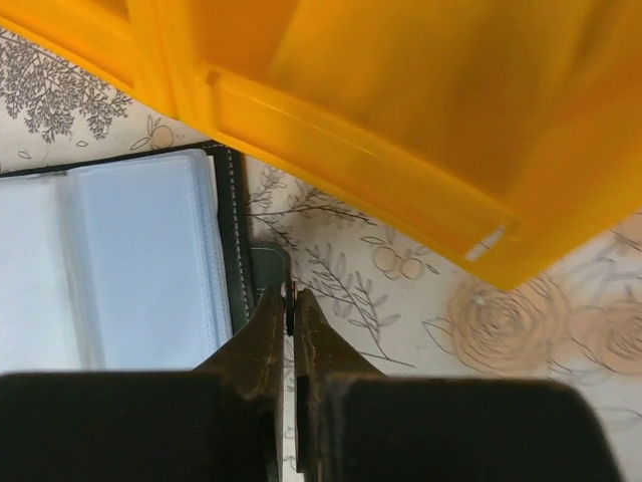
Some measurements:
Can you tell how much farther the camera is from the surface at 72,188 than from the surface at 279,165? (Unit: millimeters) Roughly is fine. 44 millimetres.
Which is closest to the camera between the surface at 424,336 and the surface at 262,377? The surface at 262,377.
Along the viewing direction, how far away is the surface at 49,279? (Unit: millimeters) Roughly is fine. 189 millimetres.
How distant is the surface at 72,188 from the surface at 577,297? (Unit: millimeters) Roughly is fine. 206 millimetres.
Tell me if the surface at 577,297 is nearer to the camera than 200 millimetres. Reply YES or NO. YES.
